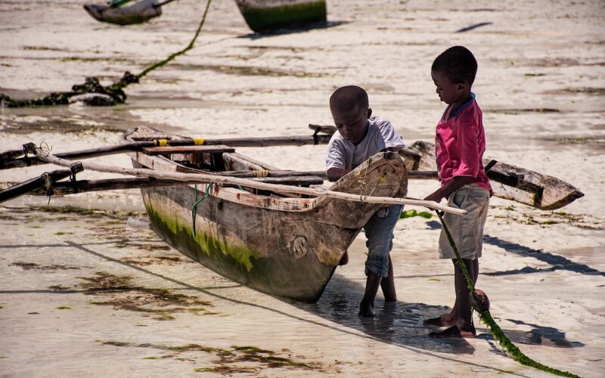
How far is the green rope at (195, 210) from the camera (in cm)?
1041.4
